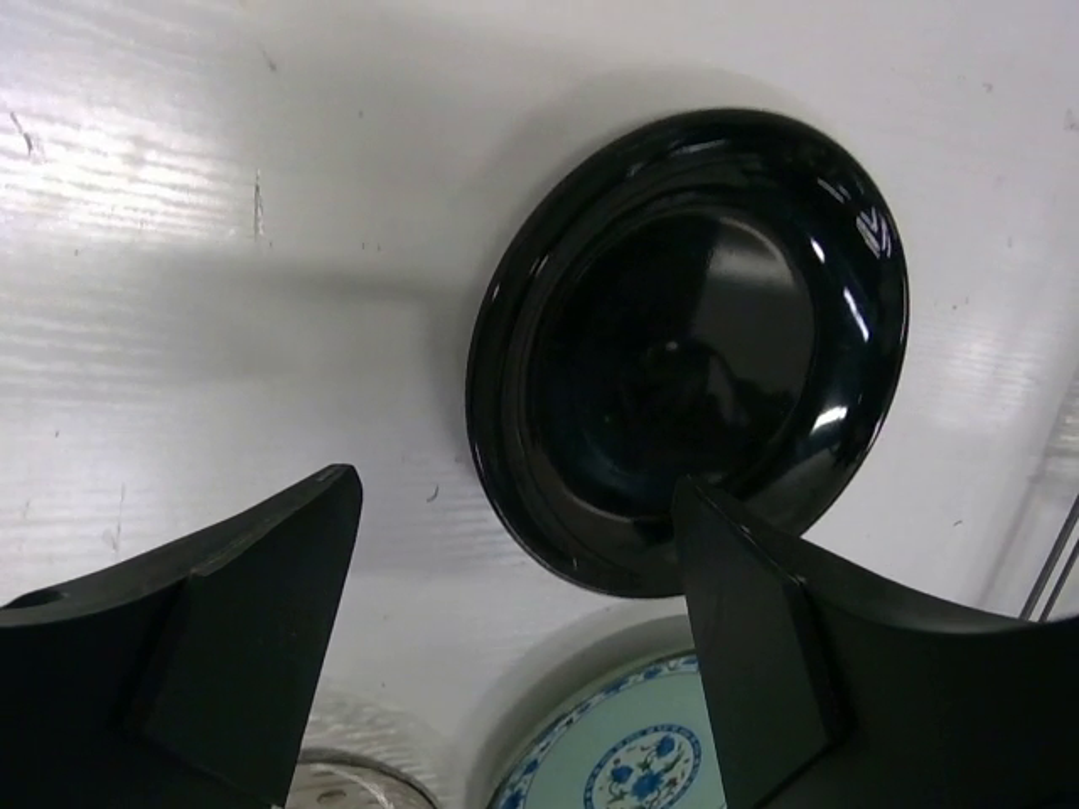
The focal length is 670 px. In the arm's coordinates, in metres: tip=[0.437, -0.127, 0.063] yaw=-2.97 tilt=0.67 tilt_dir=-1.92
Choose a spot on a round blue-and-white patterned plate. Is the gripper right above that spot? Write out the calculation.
Round blue-and-white patterned plate: at (631, 745)
Where the gripper would land: (473, 438)
Gap right in the image: about 0.066 m
Gap up in the image: about -0.144 m
Image right, in the arm's axes = (cos(yaw), sin(yaw)) = (cos(-2.97), sin(-2.97)) = (-0.985, -0.171)
Image up, in the arm's axes = (-sin(yaw), cos(yaw)) = (0.171, -0.985)
Move = gap right * image right + gap up * image up = 0.066 * (-0.985, -0.171) + (-0.144) * (0.171, -0.985) = (-0.090, 0.131) m
New position = tip + move = (0.437, -0.127) + (-0.090, 0.131) = (0.347, 0.004) m
Distance to move = sqrt((-0.090)^2 + 0.131^2) = 0.159 m
Lined up (within 0.02 m)? 0.159 >= 0.02, so no
